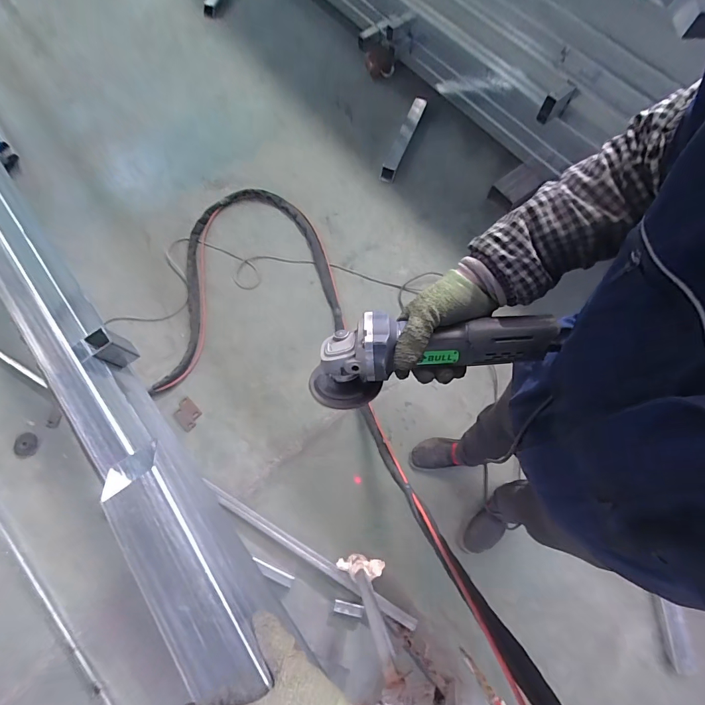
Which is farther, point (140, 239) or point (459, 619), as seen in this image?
point (140, 239)

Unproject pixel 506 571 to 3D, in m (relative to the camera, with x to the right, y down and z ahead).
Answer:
(0.490, 0.698, 1.155)

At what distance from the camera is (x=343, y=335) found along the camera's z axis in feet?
1.447

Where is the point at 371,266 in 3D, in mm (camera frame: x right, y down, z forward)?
(77, -339, 1478)

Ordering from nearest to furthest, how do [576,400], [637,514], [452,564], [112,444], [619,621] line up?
[637,514]
[576,400]
[112,444]
[452,564]
[619,621]

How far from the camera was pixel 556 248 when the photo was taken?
1.268 feet

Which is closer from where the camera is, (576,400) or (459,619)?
(576,400)

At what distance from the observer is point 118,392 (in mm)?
488

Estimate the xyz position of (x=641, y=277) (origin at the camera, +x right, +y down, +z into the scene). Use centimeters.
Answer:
(19.2, -5.0, 24.4)

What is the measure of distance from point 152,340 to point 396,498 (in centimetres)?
105.1

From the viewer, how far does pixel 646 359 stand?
25.3 centimetres

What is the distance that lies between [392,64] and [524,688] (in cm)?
217.0

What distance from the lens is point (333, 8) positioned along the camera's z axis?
177.4 centimetres

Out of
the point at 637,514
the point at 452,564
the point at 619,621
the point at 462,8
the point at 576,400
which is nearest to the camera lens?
the point at 637,514

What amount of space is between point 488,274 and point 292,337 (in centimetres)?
106.3

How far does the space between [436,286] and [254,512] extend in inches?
41.62

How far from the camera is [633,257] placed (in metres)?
0.245

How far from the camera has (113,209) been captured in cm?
158.6

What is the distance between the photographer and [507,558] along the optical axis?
3.836 ft

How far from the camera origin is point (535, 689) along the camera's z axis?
50.6 centimetres

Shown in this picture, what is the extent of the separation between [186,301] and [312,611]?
1150 millimetres

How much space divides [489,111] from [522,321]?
5.074ft

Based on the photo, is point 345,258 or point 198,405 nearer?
point 198,405
